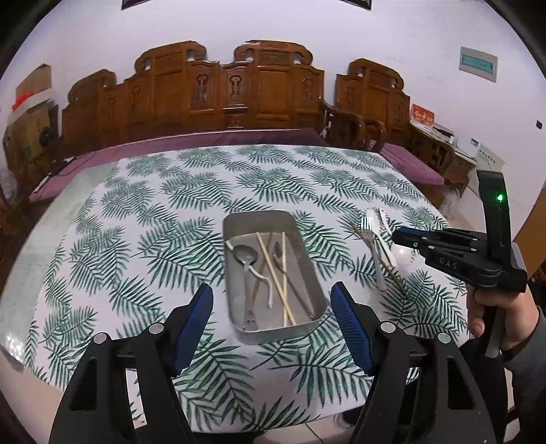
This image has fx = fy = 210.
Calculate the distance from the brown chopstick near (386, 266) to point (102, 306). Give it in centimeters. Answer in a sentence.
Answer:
Measured in 3D, the distance from the brown chopstick near (386, 266) to point (102, 306) is 52.2 cm.
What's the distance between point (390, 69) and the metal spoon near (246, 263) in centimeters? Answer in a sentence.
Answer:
The Euclidean distance from point (390, 69) to the metal spoon near (246, 263) measures 180.8 cm.
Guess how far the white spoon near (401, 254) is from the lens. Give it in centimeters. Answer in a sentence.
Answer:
Seen from the camera, the white spoon near (401, 254) lies at a depth of 38.1 cm.
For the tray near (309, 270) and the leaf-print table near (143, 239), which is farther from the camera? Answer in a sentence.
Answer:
Of the tray near (309, 270) and the leaf-print table near (143, 239), the camera is farther from the leaf-print table.
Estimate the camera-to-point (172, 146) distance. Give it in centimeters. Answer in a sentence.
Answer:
Point (172, 146) appears at a camera distance of 103.0 cm.
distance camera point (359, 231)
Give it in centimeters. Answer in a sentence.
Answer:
Looking through the camera, point (359, 231) is about 43.3 cm away.
